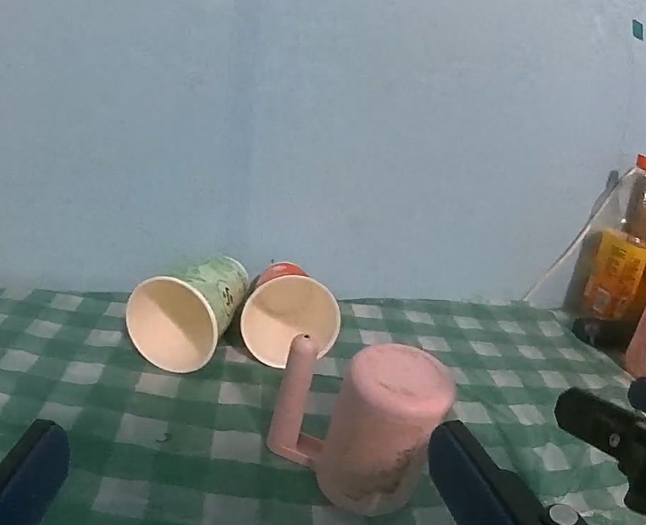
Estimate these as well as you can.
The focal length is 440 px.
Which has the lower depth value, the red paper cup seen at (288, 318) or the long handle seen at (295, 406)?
the long handle
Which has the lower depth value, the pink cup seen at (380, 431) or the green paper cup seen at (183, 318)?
the pink cup
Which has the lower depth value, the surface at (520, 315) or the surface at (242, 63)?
the surface at (242, 63)
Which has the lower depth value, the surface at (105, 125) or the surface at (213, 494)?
the surface at (213, 494)
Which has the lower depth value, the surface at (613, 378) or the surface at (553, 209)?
the surface at (613, 378)
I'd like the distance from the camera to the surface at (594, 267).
about 58.2cm
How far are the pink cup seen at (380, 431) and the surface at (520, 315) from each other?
about 43.2cm
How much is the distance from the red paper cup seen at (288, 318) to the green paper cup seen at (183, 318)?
about 10.7cm
